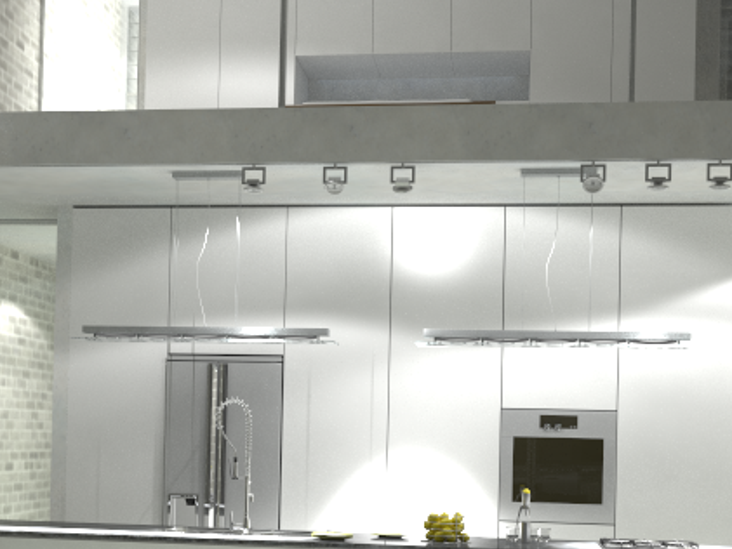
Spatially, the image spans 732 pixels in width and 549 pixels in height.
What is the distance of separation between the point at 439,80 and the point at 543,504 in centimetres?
451

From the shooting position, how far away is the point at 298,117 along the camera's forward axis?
846cm

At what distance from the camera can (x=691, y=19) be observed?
39.3ft

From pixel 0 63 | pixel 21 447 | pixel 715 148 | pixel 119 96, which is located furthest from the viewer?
pixel 119 96

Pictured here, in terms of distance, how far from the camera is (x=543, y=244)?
977 cm

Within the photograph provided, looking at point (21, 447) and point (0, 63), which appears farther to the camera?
point (0, 63)

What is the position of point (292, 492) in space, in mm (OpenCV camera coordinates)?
(-461, 1386, 9743)

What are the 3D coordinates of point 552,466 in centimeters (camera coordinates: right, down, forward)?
(114, 119, 961)

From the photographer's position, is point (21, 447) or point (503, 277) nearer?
point (503, 277)

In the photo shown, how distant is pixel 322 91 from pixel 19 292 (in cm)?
348

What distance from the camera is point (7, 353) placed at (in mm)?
10678

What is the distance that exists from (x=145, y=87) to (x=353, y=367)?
3.67 m

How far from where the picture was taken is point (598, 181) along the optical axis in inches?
326

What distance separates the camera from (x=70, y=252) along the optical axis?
10041 mm

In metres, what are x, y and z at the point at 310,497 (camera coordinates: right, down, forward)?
(-0.35, 1.42, 9.73)

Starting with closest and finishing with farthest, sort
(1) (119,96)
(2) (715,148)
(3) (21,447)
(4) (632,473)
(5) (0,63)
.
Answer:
1. (2) (715,148)
2. (4) (632,473)
3. (3) (21,447)
4. (5) (0,63)
5. (1) (119,96)

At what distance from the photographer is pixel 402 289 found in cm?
982

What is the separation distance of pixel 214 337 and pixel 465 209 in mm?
1970

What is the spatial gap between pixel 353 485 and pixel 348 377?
0.68 meters

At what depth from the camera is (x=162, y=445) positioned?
9852 millimetres

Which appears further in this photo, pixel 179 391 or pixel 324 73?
pixel 324 73

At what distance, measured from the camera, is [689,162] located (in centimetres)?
834

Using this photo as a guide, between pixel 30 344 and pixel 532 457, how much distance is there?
3.60m
